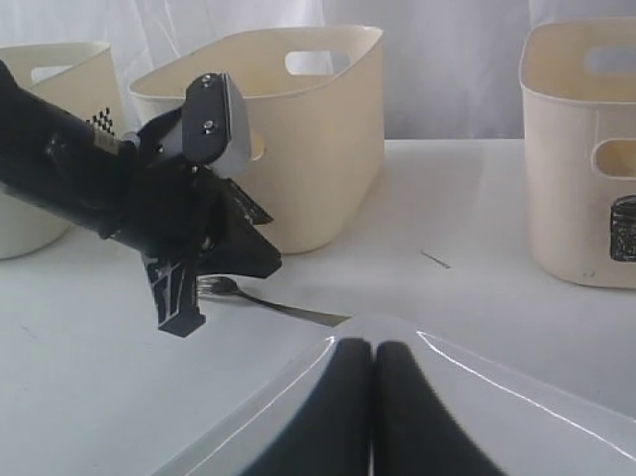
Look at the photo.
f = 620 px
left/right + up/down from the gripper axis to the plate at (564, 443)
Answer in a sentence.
Shift 4.2 inches to the right and 6.6 inches down.
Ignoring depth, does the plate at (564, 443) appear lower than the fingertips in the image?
Yes.
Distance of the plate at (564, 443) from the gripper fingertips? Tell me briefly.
About 10.5 inches straight-line.
